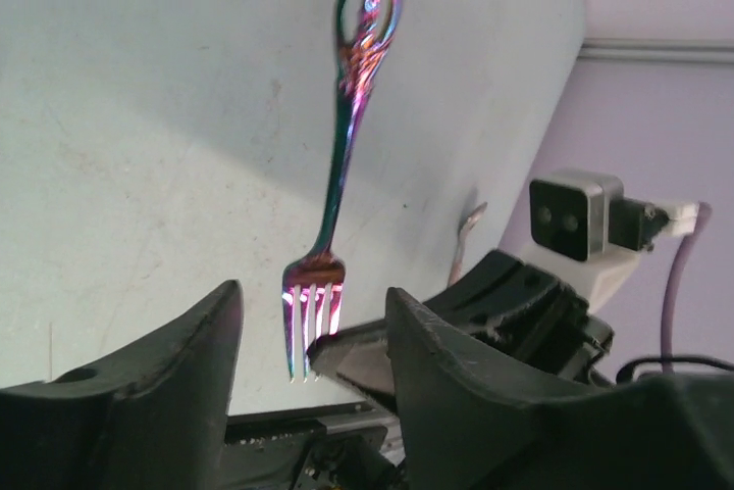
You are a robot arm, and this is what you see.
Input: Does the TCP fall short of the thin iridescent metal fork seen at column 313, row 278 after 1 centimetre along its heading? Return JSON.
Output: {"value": true}
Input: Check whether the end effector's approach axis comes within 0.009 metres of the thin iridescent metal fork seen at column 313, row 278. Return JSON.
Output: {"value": false}
